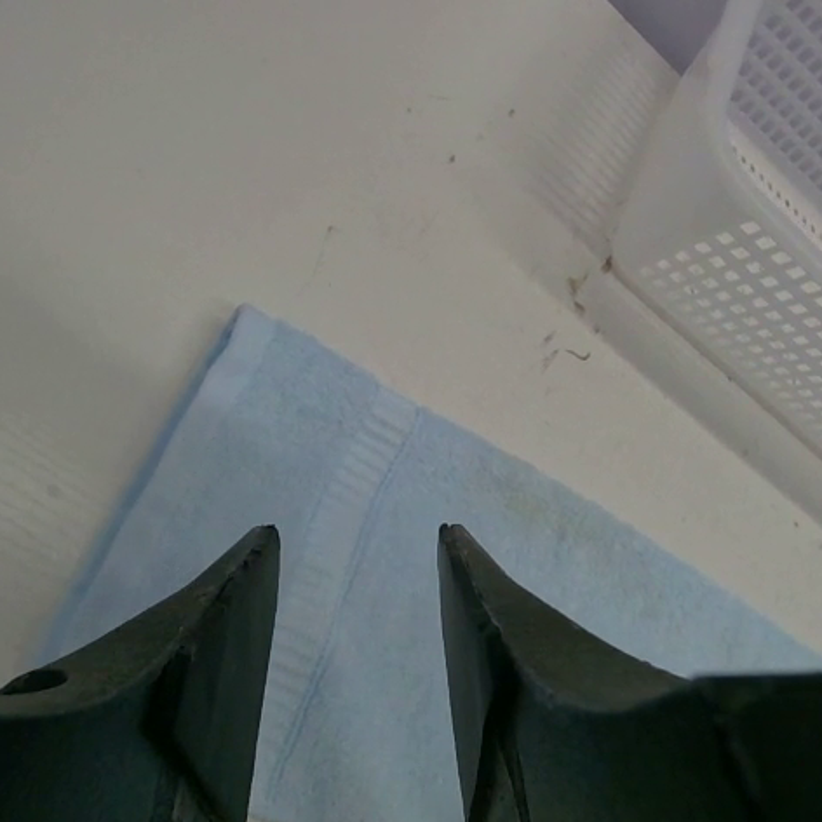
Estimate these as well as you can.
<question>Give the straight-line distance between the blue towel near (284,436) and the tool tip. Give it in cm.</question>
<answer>Straight-line range from the fingertips to the blue towel: 12 cm.</answer>
